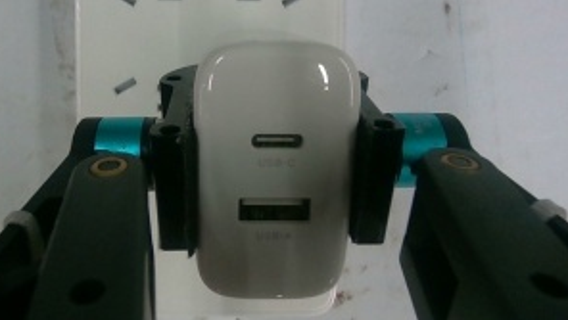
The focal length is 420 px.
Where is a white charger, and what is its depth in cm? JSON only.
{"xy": [279, 98], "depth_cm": 9.1}
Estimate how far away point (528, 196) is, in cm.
7.5
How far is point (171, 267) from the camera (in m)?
0.129
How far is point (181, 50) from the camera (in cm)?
13.5
